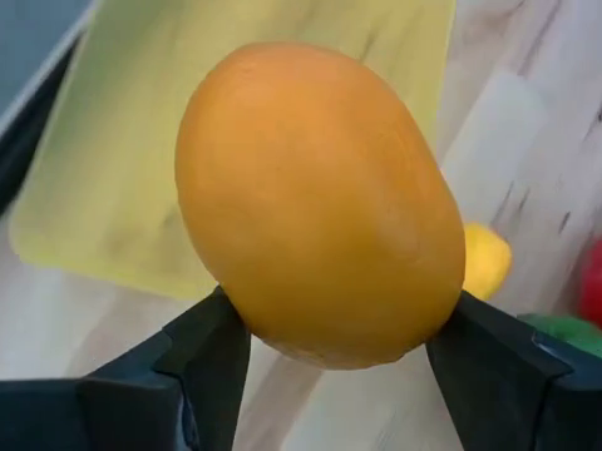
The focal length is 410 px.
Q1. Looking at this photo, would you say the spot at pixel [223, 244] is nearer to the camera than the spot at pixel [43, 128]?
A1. Yes.

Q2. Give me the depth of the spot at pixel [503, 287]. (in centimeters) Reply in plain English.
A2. The depth is 23.8 cm.

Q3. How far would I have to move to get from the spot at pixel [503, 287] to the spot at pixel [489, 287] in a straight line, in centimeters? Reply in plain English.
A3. Close to 4.8 cm.

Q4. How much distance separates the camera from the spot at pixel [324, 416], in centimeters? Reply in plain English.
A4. 22.8 cm.

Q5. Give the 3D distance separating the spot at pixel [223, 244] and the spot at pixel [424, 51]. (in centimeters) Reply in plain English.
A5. The distance is about 25.1 cm.

